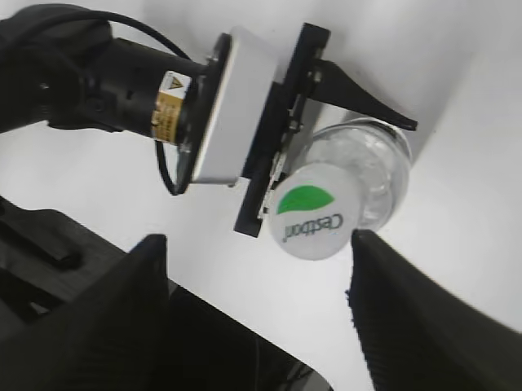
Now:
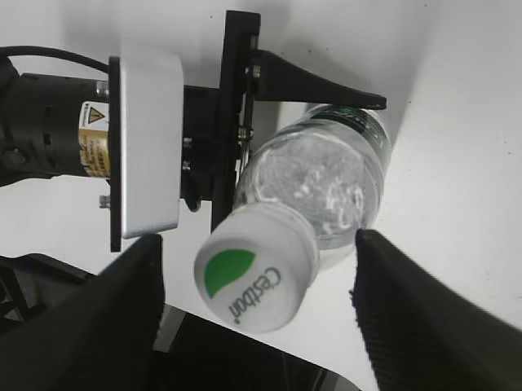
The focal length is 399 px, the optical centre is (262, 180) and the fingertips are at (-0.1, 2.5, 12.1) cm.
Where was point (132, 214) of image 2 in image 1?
[207, 162]
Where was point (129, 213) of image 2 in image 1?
[205, 161]
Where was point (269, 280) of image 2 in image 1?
[331, 222]
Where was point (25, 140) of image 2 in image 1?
[110, 92]
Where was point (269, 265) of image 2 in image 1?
[338, 212]
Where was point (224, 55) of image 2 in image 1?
[294, 58]
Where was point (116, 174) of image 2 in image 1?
[203, 126]
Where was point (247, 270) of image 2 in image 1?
[319, 208]
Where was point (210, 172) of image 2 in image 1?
[262, 149]
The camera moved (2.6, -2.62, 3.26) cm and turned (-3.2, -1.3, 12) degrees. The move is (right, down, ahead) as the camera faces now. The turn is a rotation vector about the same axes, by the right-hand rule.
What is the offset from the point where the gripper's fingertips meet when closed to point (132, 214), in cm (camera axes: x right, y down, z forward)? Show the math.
Match in image 1: (207, 162)
Lens distortion: small
Corrected for the turn = (207, 162) rotated by (3.2, 1.3, -12) degrees = (211, 151)
Shift in x = 211 − 132 = 79 px
Pixels from centre = 211 − 262 = -51 px
Depth = (focal length × move right − pixels from centre × move ahead) / shift = (399 × 2.6 − (-51) × 3.26) / 79 = (1037.4 − (-166.26)) / 79 = 1203.66 / 79 = 15.2 cm
Right of the camera = (x − centre x) × depth / focal length = (132 − 262) × 15.2 / 399 = -5.0 cm
Down from the camera = (y − centre y) × depth / focal length = (214 − 180) × 15.2 / 399 = 1.3 cm
From the fingertips = (right, down, depth) − fingertips = (-5.0, 1.3, 15.2) − (-0.1, 2.5, 12.1) = (-4.9, -1.2, 3.1) cm
Would closing now pinch that exact spot? no
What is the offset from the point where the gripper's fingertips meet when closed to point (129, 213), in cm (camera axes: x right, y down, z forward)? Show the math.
Match in image 1: (205, 161)
Lens distortion: small
Corrected for the turn = (205, 161) rotated by (3.2, 1.3, -12) degrees = (209, 150)
Shift in x = 209 − 129 = 80 px
Pixels from centre = 209 − 262 = -53 px
Depth = (focal length × move right − pixels from centre × move ahead) / shift = (399 × 2.6 − (-53) × 3.26) / 80 = (1037.4 − (-172.78)) / 80 = 1210.18 / 80 = 15.1 cm
Right of the camera = (x − centre x) × depth / focal length = (129 − 262) × 15.1 / 399 = -5.0 cm
Down from the camera = (y − centre y) × depth / focal length = (213 − 180) × 15.1 / 399 = 1.2 cm
From the fingertips = (right, down, depth) − fingertips = (-5.0, 1.2, 15.1) − (-0.1, 2.5, 12.1) = (-4.9, -1.3, 3.0) cm
Would closing now pinch that exact spot? no
